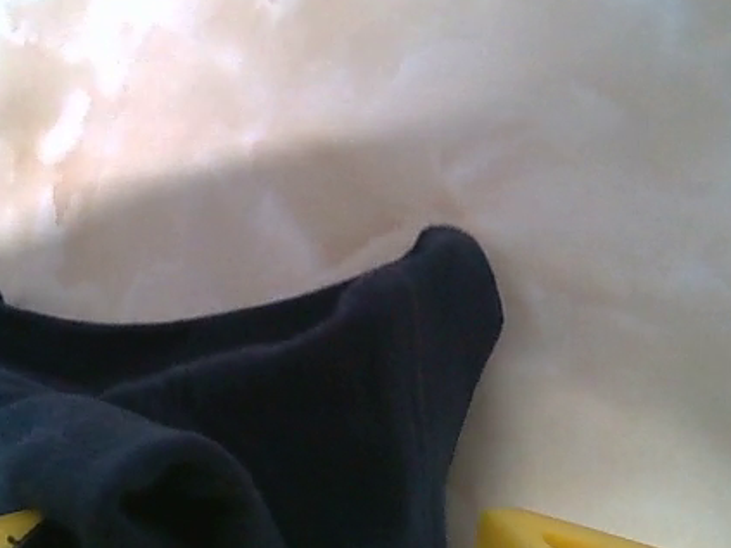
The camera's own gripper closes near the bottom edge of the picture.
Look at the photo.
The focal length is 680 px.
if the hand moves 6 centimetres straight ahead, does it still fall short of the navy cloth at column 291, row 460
No
